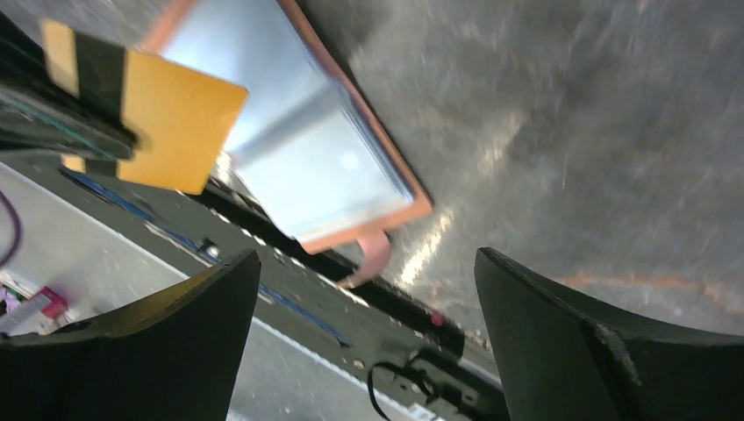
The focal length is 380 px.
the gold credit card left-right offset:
66 millimeters to the left
